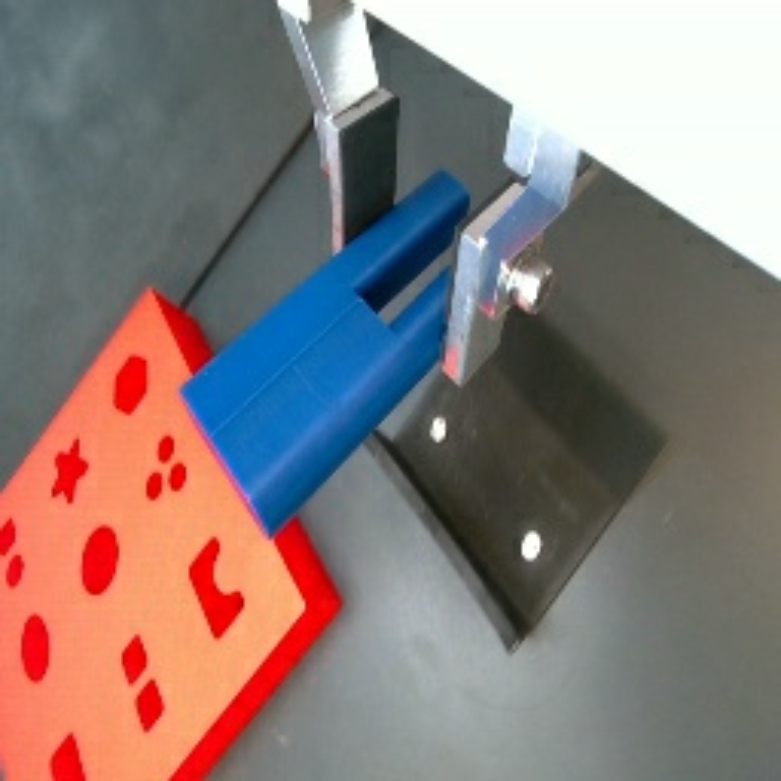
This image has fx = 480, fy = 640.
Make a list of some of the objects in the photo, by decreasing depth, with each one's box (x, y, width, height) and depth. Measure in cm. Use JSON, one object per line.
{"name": "red shape sorting board", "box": [0, 293, 339, 488], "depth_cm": 30.4}
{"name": "black metal bracket", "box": [369, 311, 296, 339], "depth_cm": 28.2}

